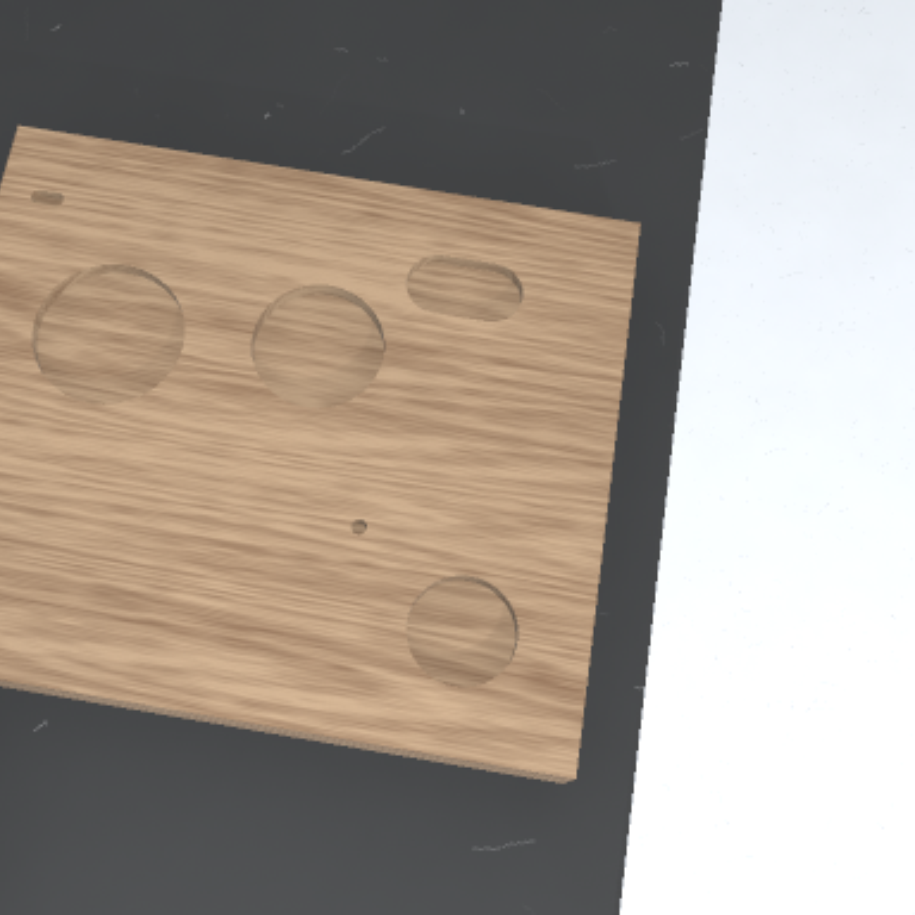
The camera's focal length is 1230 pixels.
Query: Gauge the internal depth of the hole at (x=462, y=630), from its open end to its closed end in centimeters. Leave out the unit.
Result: 0.7
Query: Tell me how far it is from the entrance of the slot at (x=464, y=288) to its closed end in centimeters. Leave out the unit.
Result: 0.6
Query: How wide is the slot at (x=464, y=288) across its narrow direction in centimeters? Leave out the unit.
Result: 2.0
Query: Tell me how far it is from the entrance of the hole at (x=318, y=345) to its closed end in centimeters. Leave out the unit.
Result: 0.7
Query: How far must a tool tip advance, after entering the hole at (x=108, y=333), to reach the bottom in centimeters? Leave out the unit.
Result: 0.6
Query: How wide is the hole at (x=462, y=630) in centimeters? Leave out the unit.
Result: 3.2
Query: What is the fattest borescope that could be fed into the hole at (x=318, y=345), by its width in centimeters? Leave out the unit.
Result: 4.1
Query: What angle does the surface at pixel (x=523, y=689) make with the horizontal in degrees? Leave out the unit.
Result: 0
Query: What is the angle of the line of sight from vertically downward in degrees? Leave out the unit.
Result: 18
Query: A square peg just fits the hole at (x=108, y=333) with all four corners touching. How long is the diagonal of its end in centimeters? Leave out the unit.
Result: 4.7
